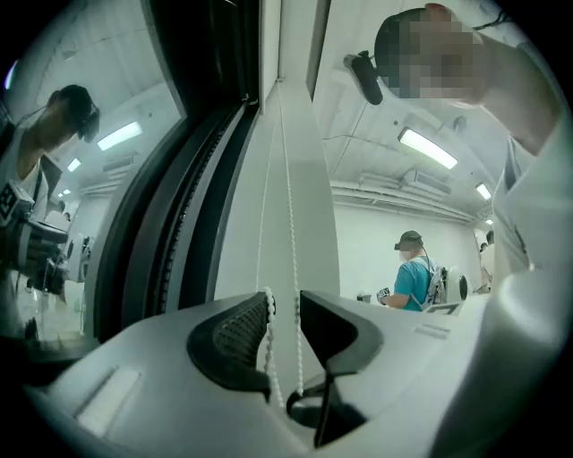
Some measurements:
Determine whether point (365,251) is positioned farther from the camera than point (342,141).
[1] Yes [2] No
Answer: 1
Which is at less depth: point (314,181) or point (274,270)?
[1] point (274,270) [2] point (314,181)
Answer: 1
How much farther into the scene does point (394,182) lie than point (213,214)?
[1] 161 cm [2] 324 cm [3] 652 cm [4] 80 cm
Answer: 1
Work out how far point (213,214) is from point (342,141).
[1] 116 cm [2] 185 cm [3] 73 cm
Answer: 2
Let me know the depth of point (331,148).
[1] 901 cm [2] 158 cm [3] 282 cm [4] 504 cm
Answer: 2
